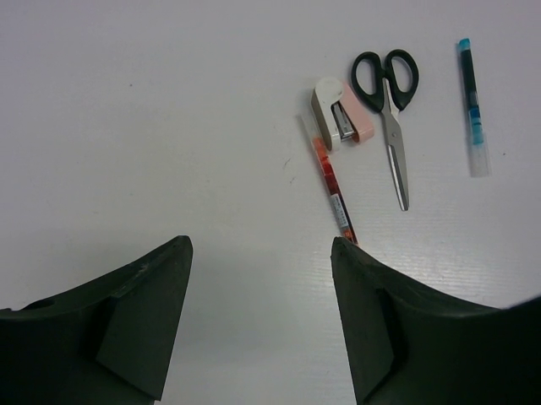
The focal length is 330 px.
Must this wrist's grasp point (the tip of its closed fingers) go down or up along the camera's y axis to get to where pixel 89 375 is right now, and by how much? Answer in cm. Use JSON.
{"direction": "down", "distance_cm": 2.0}

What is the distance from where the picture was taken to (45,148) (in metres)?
0.309

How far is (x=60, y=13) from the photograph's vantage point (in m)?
0.338

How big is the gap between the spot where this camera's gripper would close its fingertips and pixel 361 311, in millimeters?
61

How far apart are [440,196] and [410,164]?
0.130 feet

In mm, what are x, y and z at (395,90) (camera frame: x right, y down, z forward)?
(115, -110, 310)

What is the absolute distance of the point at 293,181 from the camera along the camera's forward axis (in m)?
0.301

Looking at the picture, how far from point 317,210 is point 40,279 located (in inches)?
9.86

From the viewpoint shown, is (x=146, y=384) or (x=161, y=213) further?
(x=161, y=213)

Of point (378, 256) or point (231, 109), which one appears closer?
point (378, 256)

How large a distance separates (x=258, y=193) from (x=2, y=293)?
0.781 feet

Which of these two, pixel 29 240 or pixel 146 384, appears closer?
pixel 146 384

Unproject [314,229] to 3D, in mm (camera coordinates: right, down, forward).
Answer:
(36, 21, 293)

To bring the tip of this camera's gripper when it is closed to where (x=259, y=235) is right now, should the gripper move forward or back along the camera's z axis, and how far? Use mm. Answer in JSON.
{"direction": "forward", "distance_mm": 142}

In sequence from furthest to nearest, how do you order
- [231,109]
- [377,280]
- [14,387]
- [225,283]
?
[231,109] → [225,283] → [377,280] → [14,387]

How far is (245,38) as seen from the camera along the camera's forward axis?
33.0 centimetres

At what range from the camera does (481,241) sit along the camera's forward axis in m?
0.290

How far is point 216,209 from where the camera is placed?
0.297 meters

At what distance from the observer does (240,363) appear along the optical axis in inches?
10.65

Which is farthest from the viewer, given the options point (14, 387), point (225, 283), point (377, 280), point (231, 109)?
point (231, 109)

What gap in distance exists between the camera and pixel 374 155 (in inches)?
12.06

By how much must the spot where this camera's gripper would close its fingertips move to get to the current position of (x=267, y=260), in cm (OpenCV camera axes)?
(0.1, 3.0, 13.8)

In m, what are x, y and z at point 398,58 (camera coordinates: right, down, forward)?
(0.124, -0.147, 0.324)

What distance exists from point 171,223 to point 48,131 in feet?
0.500

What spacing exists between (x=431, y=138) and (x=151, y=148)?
0.863ft

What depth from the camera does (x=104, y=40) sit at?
33.1 cm
